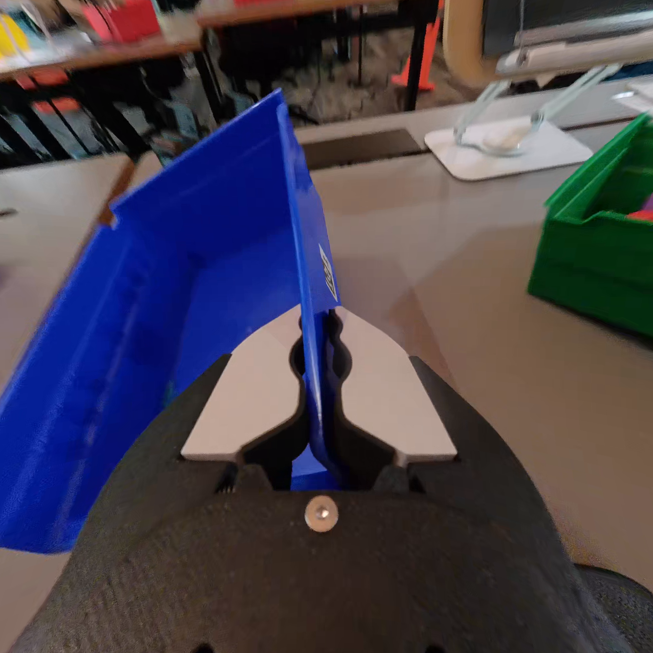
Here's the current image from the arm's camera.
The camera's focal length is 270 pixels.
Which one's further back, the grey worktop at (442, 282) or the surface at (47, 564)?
grey worktop at (442, 282)
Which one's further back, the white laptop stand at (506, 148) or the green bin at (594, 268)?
white laptop stand
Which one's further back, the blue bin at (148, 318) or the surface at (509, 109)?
surface at (509, 109)
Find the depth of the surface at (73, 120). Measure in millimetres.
2439
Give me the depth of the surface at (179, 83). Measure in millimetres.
1334
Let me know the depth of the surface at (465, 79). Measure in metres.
0.318
